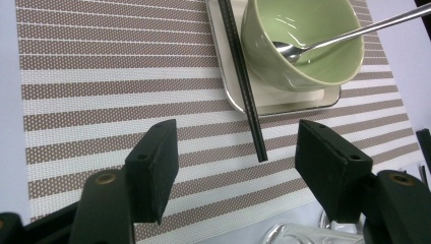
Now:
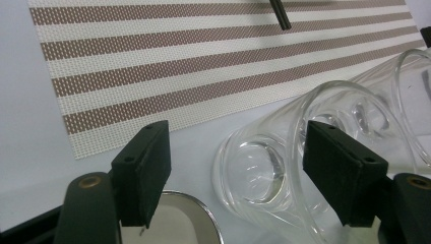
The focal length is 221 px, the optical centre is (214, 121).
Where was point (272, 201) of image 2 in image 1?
out of view
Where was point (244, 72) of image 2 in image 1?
[218, 197]
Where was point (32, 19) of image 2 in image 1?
[25, 159]
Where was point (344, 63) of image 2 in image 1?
hidden
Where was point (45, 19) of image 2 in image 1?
[37, 158]
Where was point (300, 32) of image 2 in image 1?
[284, 147]
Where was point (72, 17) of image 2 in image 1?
[62, 154]
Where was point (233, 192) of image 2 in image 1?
out of view
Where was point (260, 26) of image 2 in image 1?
[243, 146]
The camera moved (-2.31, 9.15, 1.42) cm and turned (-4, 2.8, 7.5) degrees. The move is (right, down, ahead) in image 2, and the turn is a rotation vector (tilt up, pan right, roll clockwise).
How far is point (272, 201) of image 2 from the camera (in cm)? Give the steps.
In image 1: out of view, so can't triangulate
Depth ≈ 16.1 cm
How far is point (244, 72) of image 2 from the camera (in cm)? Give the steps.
In image 1: (218, 197)
Lens distortion: small
With the camera's turn undone = (218, 197) rotated by (4, -2.8, -7.5) degrees = (216, 180)
Parallax in y = 180 − 72 = 108 px
Pixels from centre = 180 − 121 = 59 px
Depth = (focal length × move down − pixels from centre × move ahead) ÷ parallax = (221 × 9.15 − 59 × 1.42) ÷ 108 = (2022.15 − 83.78) ÷ 108 = 1938.37 ÷ 108 = 17.9 cm
